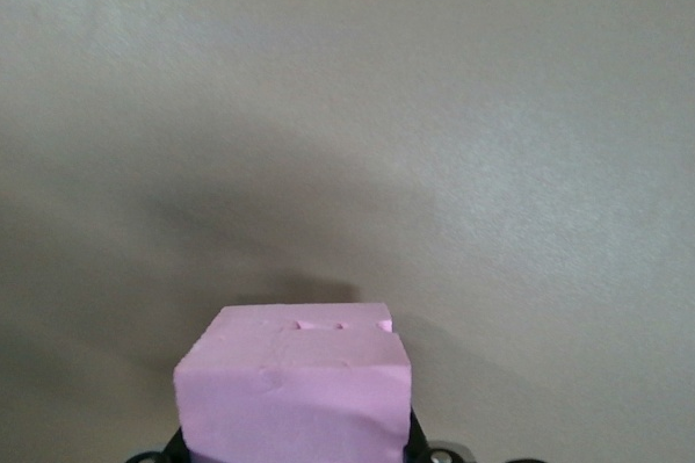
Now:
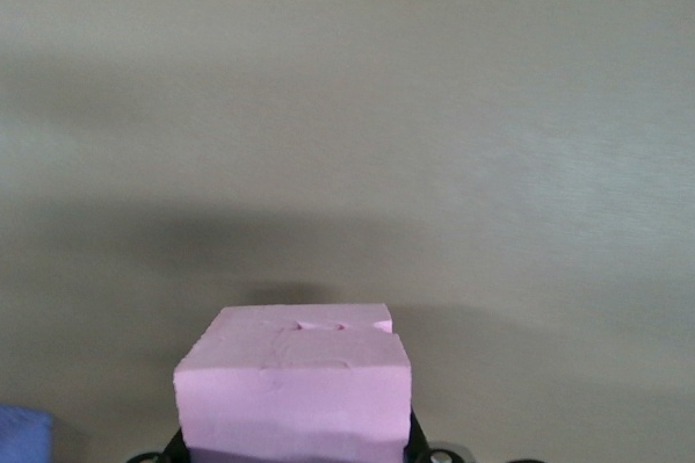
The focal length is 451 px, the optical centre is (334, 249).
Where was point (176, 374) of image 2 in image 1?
moved
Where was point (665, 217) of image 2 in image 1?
[366, 66]
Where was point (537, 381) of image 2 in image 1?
[187, 218]
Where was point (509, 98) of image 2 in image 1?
out of view
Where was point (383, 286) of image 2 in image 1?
[49, 57]
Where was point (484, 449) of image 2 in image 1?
[114, 281]
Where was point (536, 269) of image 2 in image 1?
[217, 87]
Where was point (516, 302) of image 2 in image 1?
[187, 119]
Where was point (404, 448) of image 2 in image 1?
on the gripper
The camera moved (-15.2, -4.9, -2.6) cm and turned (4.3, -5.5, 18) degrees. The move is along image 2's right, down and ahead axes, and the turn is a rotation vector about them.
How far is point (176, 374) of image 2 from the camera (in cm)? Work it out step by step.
Match in image 1: it moved, so can't triangulate
Depth by eye ≈ 11.4 cm
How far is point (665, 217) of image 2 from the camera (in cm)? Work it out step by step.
Match in image 1: (366, 66)
Lens distortion: small
Without the rotation = (366, 66) rotated by (-4.3, 5.5, -18) degrees = (356, 95)
Shift in x = 356 − 665 = -309 px
Pixels from centre = 356 − 334 = 22 px
Depth = (focal length × move right − pixels from centre × move ahead) / shift = (451 × (-15.2) − 22 × (-2.6)) / (-309) = (-6855.2 − (-57.2)) / (-309) = -6798 / (-309) = 22.0 cm
